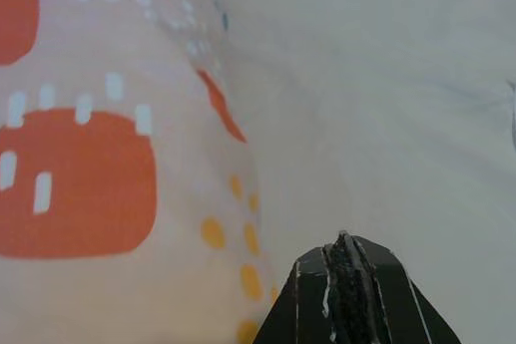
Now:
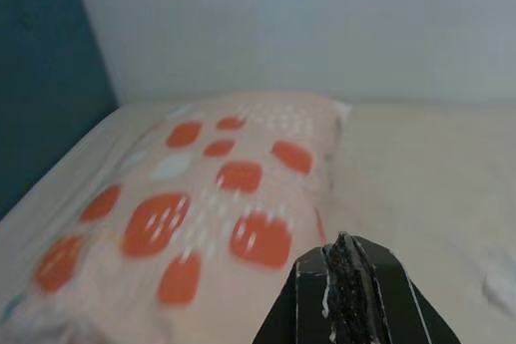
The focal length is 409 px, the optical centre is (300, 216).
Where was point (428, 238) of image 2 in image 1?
[406, 79]
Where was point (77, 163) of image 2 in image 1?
out of view
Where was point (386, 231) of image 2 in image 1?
[337, 83]
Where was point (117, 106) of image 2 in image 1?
out of view
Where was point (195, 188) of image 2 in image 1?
out of view
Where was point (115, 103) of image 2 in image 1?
out of view
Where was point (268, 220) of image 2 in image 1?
[80, 119]
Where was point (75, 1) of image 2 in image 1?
out of view
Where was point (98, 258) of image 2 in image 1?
out of view
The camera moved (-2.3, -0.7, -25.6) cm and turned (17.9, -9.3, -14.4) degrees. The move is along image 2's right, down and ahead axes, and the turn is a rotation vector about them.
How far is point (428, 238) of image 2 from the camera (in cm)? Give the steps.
Same point in image 1: (406, 79)
Lens distortion: small
Without the rotation = (406, 79) rotated by (-17.9, 9.3, 14.4) degrees = (490, 246)
Disparity in x = 490 - 428 = 62 px
Pixels from centre = 490 - 300 = 190 px
Depth = (focal length · move right - pixels from centre · move ahead) / disparity = (409 · (-2.3) - 190 · (-25.6)) / 62 = (-940.7 - (-4864)) / 62 = 3923.3 / 62 = 63.3 cm
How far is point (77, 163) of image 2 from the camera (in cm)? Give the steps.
Same point in image 1: out of view, so can't triangulate
Depth ≈ 88.6 cm
